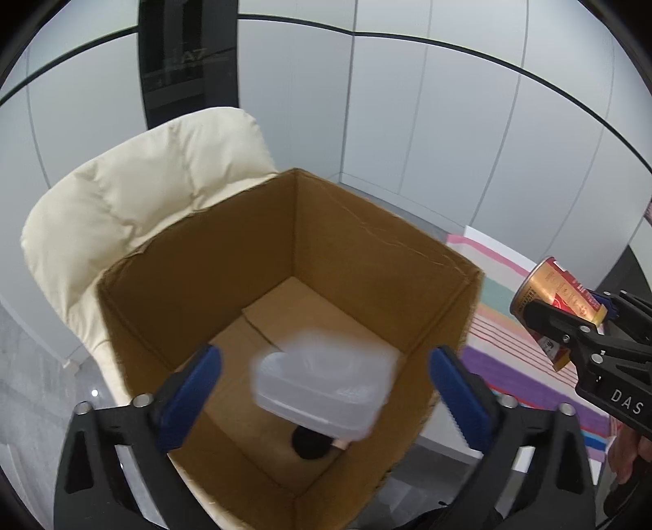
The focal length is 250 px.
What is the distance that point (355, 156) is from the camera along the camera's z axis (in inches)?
56.33

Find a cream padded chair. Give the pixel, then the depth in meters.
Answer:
(142, 195), 0.322 meters

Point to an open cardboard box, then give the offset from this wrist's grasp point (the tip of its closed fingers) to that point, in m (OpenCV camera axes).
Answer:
[366,228], offset (0.053, -0.094, 0.175)

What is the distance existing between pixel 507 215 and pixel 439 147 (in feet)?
1.643

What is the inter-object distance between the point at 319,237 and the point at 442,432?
0.332 metres

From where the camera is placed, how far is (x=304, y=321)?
16.01 inches

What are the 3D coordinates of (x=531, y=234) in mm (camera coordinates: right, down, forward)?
(1083, -216, 960)

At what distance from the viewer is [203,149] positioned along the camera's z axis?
0.383 meters

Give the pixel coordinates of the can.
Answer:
[546,285]

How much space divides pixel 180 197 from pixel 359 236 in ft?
1.079

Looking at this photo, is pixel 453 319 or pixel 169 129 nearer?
pixel 453 319

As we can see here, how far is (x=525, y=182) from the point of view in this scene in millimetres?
852

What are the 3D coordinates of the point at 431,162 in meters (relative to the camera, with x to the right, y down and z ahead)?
(0.570, -0.602, 1.150)

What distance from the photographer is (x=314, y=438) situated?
0.906ft

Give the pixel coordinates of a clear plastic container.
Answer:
(326, 383)

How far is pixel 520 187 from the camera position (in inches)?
34.90

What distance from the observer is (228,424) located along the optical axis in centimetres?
28.4

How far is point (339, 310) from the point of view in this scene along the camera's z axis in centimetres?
43.3

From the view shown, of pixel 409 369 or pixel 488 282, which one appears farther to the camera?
pixel 488 282

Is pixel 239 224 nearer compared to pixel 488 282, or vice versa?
pixel 239 224

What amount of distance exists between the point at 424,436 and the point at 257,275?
34.0cm
